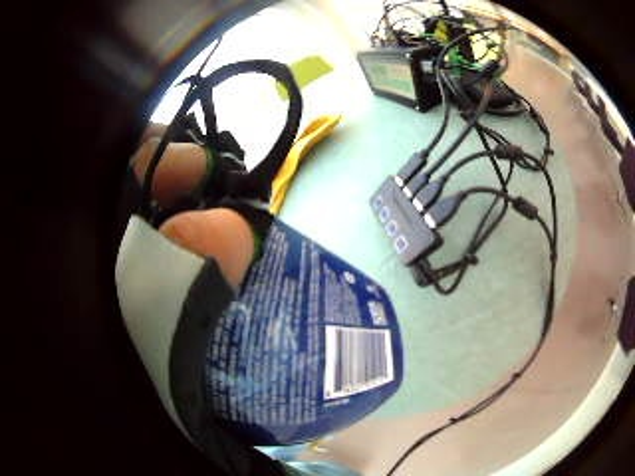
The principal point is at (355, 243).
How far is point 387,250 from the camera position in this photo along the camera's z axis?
15.7 cm

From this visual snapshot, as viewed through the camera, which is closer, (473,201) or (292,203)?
(473,201)

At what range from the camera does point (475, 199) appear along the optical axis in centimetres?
12.6

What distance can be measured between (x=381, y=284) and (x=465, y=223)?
0.11 meters

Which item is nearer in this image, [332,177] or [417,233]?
[417,233]

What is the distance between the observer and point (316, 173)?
231mm

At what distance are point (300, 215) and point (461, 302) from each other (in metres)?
0.24

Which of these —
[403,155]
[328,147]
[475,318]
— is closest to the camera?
[475,318]

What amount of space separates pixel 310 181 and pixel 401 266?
0.642 feet

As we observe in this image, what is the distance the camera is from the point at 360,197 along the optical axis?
18.4 cm

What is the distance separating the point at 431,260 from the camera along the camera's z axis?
14.2 centimetres

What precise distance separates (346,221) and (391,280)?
90 millimetres

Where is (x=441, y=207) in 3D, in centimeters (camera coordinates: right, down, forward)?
(6.2, -2.6, 9.6)

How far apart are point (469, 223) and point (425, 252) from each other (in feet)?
0.24

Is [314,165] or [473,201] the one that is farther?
[314,165]

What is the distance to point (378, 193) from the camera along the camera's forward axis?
0.15m

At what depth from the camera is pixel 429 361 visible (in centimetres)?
11.8

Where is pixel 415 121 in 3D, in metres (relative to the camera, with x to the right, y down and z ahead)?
(0.084, -0.169, 0.161)

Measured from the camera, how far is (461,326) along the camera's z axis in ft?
0.36

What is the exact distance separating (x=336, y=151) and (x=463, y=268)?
240mm

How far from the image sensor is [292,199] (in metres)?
0.25

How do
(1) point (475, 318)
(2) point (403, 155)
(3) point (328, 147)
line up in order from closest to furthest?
(1) point (475, 318) < (2) point (403, 155) < (3) point (328, 147)

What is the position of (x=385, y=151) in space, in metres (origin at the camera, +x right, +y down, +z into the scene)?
(0.040, -0.121, 0.176)
